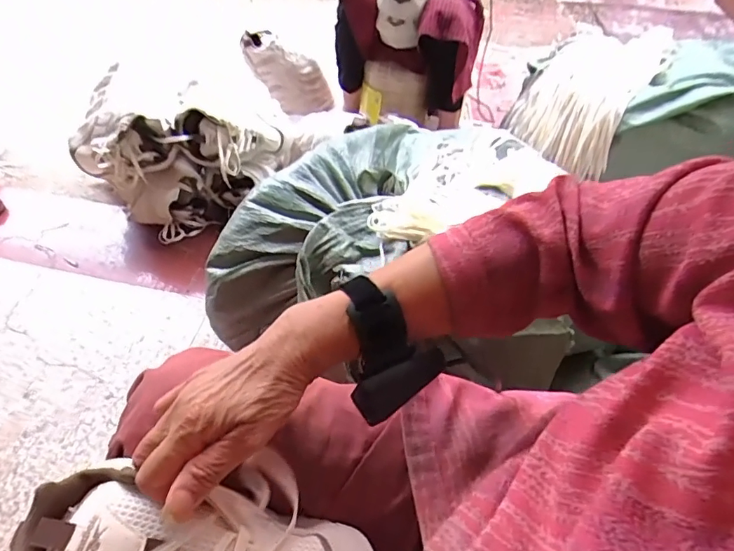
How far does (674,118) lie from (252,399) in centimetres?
124.7

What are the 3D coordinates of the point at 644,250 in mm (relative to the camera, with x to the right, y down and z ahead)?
(157, -14, 277)

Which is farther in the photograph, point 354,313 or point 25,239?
point 25,239

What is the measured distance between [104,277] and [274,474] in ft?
2.851

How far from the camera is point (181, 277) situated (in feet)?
3.496

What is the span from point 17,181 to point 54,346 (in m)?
0.608

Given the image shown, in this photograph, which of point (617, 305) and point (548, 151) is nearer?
point (617, 305)

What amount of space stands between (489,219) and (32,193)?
127.3cm

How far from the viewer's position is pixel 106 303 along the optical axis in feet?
3.247

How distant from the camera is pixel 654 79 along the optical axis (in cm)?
123.3

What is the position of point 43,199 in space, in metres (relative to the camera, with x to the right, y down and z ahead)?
(-0.807, -0.190, 1.212)

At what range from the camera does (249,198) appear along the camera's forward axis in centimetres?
78.2

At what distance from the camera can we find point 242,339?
806 mm

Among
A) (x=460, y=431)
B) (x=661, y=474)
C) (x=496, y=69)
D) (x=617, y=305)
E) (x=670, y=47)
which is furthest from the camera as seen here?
(x=496, y=69)

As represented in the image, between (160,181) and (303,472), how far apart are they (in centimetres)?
91.3

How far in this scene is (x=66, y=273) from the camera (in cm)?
103.9

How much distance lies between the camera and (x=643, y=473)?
206 mm

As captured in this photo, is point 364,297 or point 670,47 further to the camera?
point 670,47

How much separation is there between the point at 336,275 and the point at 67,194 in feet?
3.002

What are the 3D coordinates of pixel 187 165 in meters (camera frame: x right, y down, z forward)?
(-0.405, -0.249, 1.096)

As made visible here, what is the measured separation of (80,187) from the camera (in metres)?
1.255

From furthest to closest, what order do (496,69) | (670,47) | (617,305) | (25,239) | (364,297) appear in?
(496,69) > (670,47) > (25,239) > (364,297) > (617,305)

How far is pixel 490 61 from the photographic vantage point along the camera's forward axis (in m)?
2.339
